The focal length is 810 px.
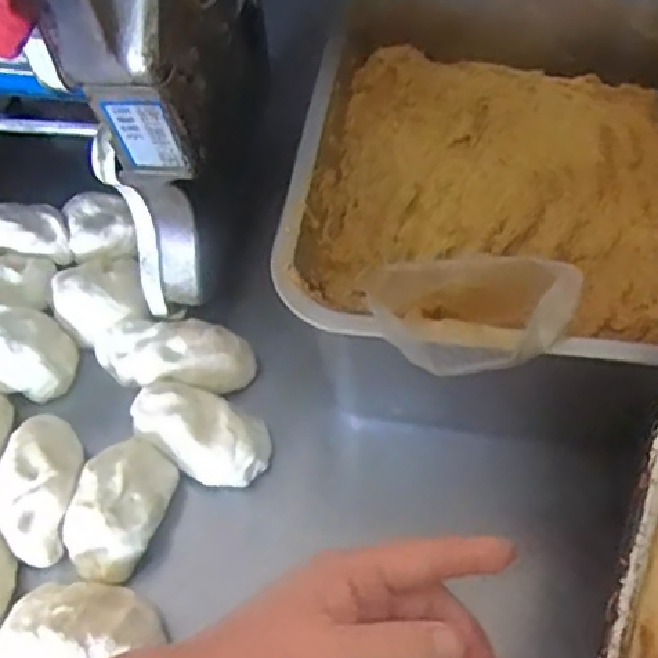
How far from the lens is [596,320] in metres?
0.527

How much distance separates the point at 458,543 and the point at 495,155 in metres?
0.341

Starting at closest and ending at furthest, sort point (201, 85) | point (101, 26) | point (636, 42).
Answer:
point (101, 26) → point (201, 85) → point (636, 42)

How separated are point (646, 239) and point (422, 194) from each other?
0.158 meters

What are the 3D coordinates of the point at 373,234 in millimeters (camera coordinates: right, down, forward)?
(32, -68, 582)

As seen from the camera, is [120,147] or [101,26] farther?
[120,147]

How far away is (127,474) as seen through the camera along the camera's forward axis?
0.518 meters

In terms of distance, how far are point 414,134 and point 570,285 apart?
245 mm

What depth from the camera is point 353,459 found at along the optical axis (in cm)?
61.3

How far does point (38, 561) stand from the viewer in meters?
0.517

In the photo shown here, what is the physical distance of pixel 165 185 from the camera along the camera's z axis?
49.5cm

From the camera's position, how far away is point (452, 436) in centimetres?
57.2

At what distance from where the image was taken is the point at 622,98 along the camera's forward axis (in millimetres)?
622

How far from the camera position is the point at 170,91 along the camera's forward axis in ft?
1.362

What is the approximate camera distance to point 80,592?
492 millimetres

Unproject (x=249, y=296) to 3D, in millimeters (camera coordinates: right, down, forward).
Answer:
(-62, -25, 630)

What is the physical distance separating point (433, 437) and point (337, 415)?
0.071 meters

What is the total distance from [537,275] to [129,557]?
0.988ft

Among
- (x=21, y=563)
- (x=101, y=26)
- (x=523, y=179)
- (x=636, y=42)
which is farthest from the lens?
(x=636, y=42)

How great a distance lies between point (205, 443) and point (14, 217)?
256mm

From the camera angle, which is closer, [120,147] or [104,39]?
[104,39]

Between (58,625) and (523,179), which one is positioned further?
(523,179)

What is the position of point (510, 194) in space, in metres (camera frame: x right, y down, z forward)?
(0.128, -0.095, 0.572)
